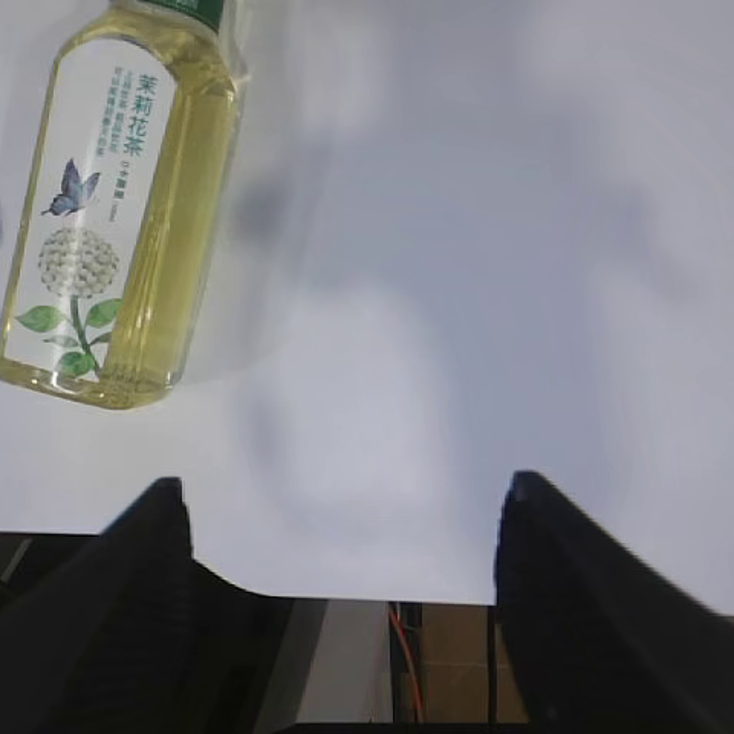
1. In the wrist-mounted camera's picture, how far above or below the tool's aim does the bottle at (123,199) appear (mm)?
Up 9 millimeters.
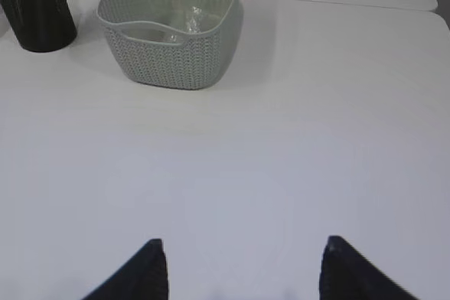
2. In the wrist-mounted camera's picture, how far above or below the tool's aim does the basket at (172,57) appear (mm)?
Up 10 millimeters.
